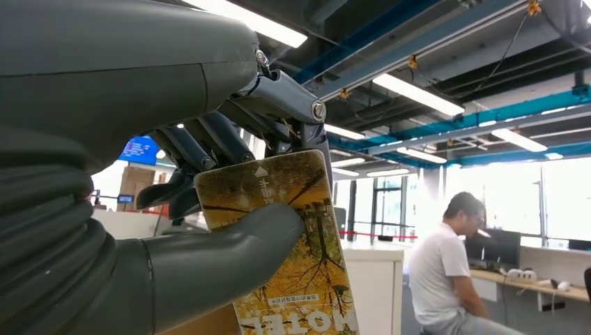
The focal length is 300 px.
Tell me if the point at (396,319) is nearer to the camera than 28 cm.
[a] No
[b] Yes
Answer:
a
